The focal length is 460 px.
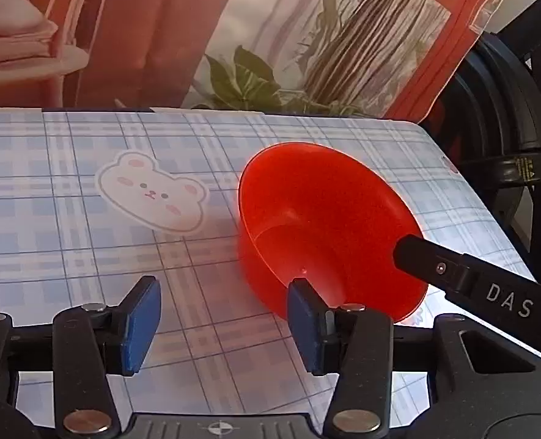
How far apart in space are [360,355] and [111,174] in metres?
0.215

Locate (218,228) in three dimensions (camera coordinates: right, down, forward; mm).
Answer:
(-31, 5, 271)

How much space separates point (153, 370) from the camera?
0.663 feet

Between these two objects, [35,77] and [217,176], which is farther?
[35,77]

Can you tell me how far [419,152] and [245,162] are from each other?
0.684ft

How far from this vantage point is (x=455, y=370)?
0.241 feet

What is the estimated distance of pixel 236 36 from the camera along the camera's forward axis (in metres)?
0.427

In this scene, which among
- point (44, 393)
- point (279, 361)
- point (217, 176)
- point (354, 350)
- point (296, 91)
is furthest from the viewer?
point (296, 91)

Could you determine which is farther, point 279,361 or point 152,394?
point 279,361

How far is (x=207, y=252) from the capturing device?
25.7 cm

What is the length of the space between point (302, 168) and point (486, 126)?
1.804 ft

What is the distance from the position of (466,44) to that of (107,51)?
485 millimetres

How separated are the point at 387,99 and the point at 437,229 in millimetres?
280

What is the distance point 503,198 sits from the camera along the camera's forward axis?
675 millimetres

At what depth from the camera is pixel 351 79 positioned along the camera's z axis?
1.783 feet

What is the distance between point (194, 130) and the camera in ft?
1.045

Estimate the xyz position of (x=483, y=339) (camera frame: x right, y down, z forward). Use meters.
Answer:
(0.045, 0.025, 0.086)

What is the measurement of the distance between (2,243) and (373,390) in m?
0.200

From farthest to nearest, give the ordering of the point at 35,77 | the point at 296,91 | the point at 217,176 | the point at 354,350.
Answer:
the point at 296,91 → the point at 35,77 → the point at 217,176 → the point at 354,350

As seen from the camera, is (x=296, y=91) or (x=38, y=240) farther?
(x=296, y=91)

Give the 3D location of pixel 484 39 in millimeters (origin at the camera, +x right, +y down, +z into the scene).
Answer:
(365, -287, 662)

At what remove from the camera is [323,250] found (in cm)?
28.6

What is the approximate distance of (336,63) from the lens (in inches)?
20.34
